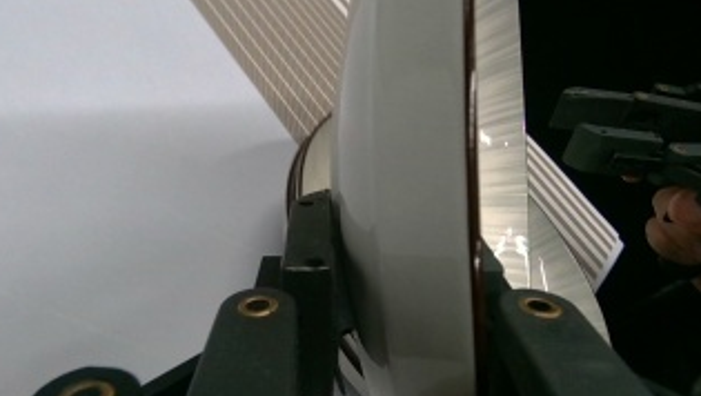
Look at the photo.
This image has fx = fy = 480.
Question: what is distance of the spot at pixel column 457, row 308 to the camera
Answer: Along the camera's viewing axis, the spot at pixel column 457, row 308 is 6.9 cm out.

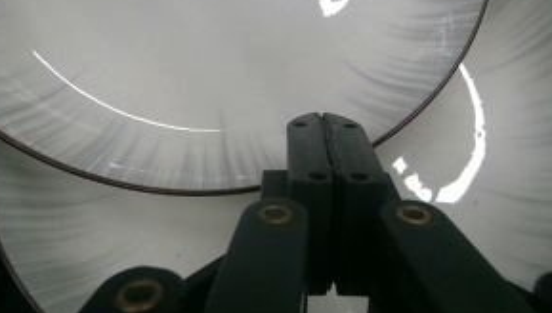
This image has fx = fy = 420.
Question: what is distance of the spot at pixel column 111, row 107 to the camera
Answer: Along the camera's viewing axis, the spot at pixel column 111, row 107 is 13.6 cm out.

